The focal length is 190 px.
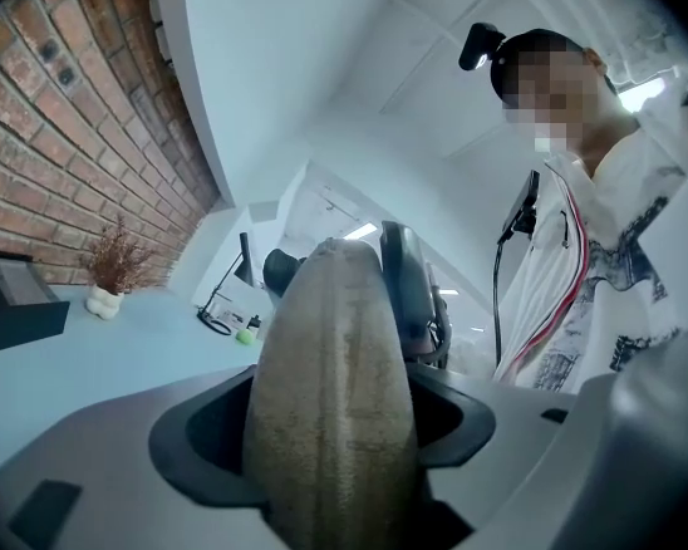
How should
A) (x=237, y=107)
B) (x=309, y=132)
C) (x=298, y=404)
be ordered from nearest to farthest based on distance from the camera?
(x=298, y=404) < (x=237, y=107) < (x=309, y=132)

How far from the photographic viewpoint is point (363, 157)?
1.604 meters

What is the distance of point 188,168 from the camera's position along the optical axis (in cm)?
61.1

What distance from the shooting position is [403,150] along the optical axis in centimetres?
181.9

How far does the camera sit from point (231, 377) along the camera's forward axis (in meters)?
0.078

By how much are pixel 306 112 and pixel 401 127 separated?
1.229 m

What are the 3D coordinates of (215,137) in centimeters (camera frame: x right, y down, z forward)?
(-44.9, -50.0, 50.0)

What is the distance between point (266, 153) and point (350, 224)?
299.3 centimetres

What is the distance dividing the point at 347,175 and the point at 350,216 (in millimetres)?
2231

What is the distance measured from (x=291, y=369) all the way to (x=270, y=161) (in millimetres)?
1480

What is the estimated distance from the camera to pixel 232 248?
1.208 m

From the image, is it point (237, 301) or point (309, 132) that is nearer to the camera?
point (309, 132)

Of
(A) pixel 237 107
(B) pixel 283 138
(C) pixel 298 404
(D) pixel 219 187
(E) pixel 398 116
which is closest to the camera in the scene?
(C) pixel 298 404

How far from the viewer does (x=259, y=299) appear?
174.0cm

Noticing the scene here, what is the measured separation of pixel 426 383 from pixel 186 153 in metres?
0.980

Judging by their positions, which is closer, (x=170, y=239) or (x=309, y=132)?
(x=170, y=239)

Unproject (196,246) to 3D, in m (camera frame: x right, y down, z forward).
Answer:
(-0.907, -0.178, 0.967)

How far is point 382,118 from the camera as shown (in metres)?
1.757

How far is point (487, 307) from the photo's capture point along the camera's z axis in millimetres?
2261

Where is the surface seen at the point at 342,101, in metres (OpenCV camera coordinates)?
(0.023, -1.814, 1.574)

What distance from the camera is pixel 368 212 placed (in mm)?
1824

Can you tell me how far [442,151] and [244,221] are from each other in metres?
2.411

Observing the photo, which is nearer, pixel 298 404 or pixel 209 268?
pixel 298 404
